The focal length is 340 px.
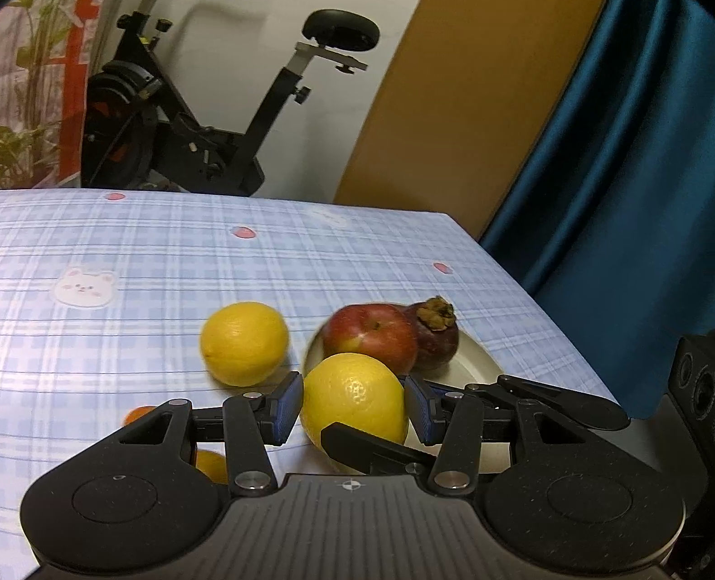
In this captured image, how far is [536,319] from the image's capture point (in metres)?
0.431

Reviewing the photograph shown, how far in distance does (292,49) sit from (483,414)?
1228mm

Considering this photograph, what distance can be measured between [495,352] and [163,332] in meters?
0.316

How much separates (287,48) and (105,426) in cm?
120.1

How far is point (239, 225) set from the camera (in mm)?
350

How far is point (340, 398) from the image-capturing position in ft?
0.438

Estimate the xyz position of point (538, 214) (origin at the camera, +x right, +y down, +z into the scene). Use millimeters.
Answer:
(359, -149, 585)

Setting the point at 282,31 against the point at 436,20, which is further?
the point at 282,31

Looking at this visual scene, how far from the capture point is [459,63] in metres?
0.468

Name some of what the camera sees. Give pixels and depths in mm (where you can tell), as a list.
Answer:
- cream plate (475, 361): 292 mm
- red apple (369, 335): 212 mm
- blue curtain (630, 174)
- exercise bike (199, 129): 688 mm
- blue plaid cloth (176, 265): 268 mm
- yellow lemon (353, 396): 134 mm

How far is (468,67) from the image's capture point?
0.470 meters

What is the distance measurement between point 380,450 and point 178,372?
0.509ft

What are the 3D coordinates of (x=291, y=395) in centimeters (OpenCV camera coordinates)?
(-2.5, 4.0, 12.0)

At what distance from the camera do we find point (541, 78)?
46.0cm

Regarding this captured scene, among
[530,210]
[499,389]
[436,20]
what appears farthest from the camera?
[530,210]

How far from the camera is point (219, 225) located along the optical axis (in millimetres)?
337

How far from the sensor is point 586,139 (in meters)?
0.476

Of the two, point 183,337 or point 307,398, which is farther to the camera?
point 183,337
